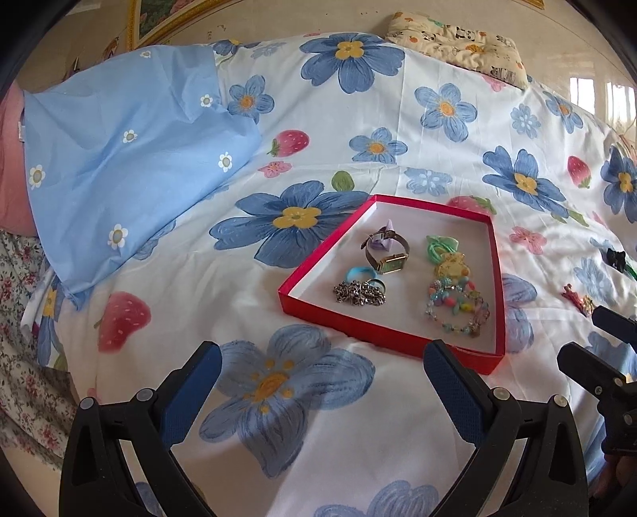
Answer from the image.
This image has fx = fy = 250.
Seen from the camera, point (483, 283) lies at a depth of 25.0 cm.
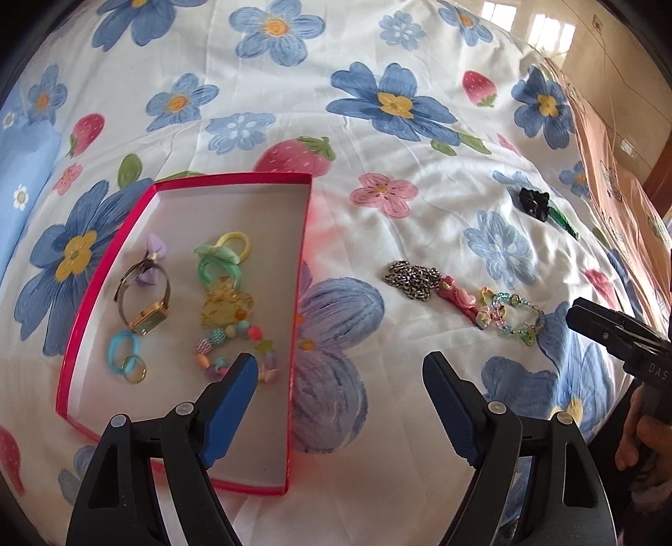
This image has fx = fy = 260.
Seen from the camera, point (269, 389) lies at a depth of 16.3 cm.
